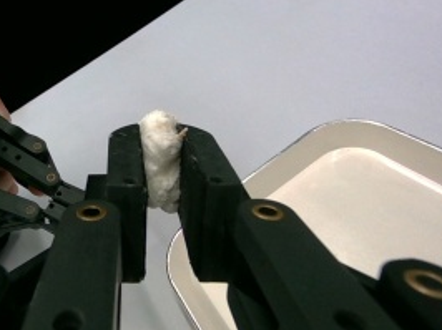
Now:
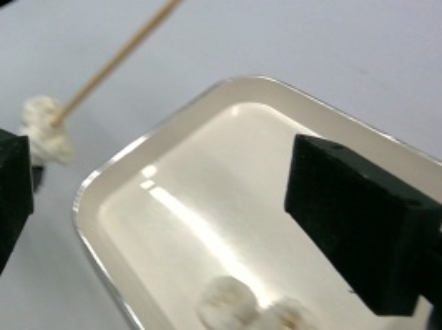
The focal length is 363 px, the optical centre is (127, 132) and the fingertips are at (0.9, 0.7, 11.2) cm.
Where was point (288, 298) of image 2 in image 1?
out of view
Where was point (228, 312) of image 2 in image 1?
out of view
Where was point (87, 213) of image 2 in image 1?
[179, 264]
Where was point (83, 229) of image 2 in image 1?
[176, 280]
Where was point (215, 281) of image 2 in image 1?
out of view
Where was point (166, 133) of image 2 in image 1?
[261, 182]
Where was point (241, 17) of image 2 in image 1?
[337, 52]
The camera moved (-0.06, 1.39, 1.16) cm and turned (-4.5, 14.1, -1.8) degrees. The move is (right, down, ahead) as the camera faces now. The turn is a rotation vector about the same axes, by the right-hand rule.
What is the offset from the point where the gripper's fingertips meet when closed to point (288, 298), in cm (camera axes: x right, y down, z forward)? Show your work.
Match in image 1: out of view, so can't triangulate
Depth ≈ 16.0 cm
Right of the camera = (x − centre x) × depth / focal length = (288 − 127) × 16.0 / 363 = 7.1 cm
Down from the camera = (y − centre y) × depth / focal length = (298 − 132) × 16.0 / 363 = 7.3 cm
From the fingertips = (right, down, depth) − fingertips = (7.1, 7.3, 16.0) − (0.9, 0.7, 11.2) = (6.2, 6.6, 4.8) cm
Between the fingers? no
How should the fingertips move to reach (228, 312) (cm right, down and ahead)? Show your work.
Match in image 1: out of view, so can't triangulate
Depth ≈ 15.6 cm
Right of the camera = (x − centre x) × depth / focal length = (228 − 127) × 15.6 / 363 = 4.3 cm
Down from the camera = (y − centre y) × depth / focal length = (312 − 132) × 15.6 / 363 = 7.7 cm
From the fingertips = (right, down, depth) − fingertips = (4.3, 7.7, 15.6) − (0.9, 0.7, 11.2) = (3.4, 7.0, 4.4) cm
Between the fingers? no
